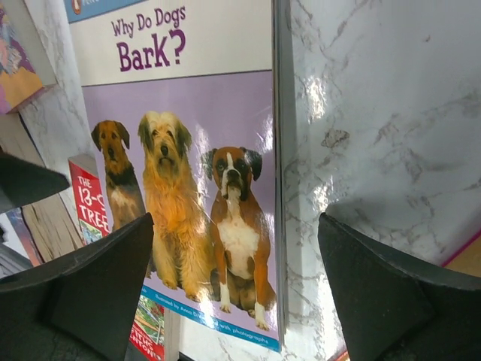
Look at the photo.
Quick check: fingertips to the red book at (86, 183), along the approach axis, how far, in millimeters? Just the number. 84
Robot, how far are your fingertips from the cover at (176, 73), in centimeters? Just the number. 8.4
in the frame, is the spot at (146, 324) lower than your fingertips yes
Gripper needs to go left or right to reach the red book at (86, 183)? left
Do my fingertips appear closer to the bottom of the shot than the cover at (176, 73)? yes
